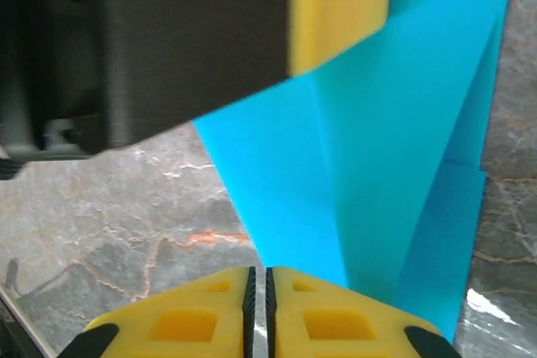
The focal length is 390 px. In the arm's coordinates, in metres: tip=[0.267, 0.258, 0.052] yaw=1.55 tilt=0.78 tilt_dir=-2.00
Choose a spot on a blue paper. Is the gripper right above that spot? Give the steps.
Blue paper: at (347, 165)
Spot straight below the gripper: (336, 238)
Offset right in the image ~ 0.003 m
Offset up in the image ~ 0.024 m
Image right, in the arm's axes = (cos(yaw), sin(yaw)) = (cos(1.55), sin(1.55)) = (0.021, 1.000)
Image up, in the arm's axes = (-sin(yaw), cos(yaw)) = (-1.000, 0.021)
Move = offset right * image right + offset up * image up = 0.003 * (0.021, 1.000) + 0.024 * (-1.000, 0.021) = (-0.024, 0.004) m
Target = tip + move = (0.267, 0.258) + (-0.024, 0.004) = (0.243, 0.262) m
Length of the move = sqrt((-0.024)**2 + 0.004**2) = 0.024 m
Lined up (within 0.02 m)? 0.024 >= 0.02, so no
